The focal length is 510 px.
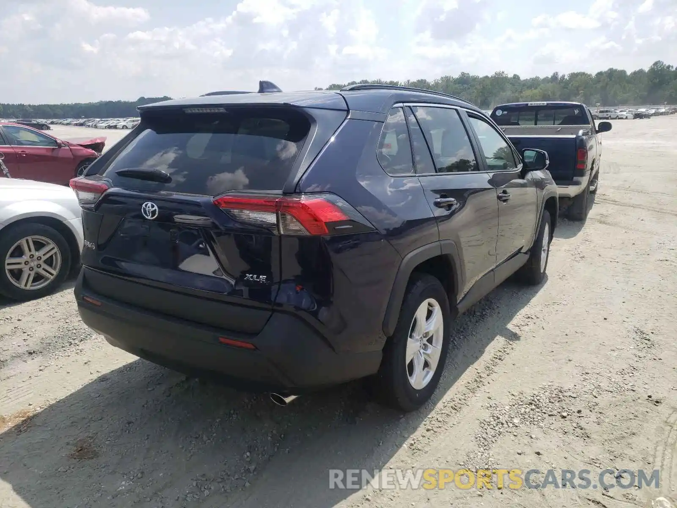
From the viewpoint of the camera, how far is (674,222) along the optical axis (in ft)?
26.5

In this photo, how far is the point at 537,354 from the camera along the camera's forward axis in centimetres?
393

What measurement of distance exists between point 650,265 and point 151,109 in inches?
225

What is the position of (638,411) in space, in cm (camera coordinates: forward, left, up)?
(316, -186, -98)

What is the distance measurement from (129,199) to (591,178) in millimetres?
8612

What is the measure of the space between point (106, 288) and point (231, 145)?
104 cm

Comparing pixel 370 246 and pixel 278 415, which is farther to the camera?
pixel 278 415

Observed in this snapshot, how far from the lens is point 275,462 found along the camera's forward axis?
2.71m

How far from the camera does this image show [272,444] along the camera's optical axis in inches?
112

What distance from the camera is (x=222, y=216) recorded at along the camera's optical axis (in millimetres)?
2301

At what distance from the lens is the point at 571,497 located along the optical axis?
98.4 inches

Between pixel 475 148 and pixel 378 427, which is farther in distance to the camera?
pixel 475 148

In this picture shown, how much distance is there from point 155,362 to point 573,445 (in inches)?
92.0

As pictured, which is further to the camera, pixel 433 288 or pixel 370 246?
pixel 433 288

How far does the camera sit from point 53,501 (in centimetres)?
243

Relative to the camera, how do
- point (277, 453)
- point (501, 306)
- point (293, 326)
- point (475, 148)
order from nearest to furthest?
1. point (293, 326)
2. point (277, 453)
3. point (475, 148)
4. point (501, 306)

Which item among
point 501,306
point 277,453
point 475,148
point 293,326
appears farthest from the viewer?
point 501,306

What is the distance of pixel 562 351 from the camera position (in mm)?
3973

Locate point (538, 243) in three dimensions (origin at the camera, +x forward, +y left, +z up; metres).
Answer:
(5.18, -2.02, 0.11)

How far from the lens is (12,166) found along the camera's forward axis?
31.1ft

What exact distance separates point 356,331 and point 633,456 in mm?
1684

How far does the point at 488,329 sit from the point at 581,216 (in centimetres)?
500

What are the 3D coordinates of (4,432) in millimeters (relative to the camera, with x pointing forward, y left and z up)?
(2957, 1933, -1035)
